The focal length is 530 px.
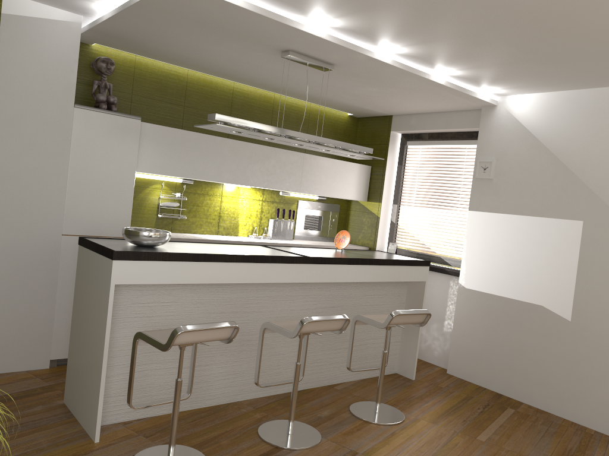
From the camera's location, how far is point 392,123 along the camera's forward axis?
20.3 ft

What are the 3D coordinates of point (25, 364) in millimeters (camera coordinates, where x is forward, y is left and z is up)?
(4047, 2138, -1047)

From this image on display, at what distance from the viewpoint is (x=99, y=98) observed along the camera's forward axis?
436cm

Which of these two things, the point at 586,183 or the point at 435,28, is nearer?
the point at 435,28

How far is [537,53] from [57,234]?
3772 millimetres

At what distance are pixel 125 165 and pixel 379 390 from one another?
8.93 ft

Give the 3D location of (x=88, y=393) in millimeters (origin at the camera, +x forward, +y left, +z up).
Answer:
(3203, 1309, -1009)

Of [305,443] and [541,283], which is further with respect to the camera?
[541,283]

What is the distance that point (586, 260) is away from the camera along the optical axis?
14.2ft

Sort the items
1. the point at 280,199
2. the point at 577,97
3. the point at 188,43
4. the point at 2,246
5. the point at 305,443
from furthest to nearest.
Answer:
the point at 280,199, the point at 577,97, the point at 188,43, the point at 2,246, the point at 305,443

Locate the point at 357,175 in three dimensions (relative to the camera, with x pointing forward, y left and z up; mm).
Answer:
(6249, -631, 624)

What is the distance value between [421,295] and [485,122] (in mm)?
1803

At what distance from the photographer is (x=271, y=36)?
3.70m

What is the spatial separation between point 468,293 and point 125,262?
134 inches

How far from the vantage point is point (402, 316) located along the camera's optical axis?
3774mm

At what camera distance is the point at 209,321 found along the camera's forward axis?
146 inches

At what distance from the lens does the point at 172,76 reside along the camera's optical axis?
5.02m

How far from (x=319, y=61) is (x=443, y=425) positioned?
9.69 feet

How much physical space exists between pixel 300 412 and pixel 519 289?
7.54 ft

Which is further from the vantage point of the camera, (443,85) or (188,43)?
(443,85)

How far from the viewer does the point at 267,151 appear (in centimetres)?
540

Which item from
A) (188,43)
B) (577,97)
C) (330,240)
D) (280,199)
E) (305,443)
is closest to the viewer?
(305,443)

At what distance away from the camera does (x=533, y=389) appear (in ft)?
15.1
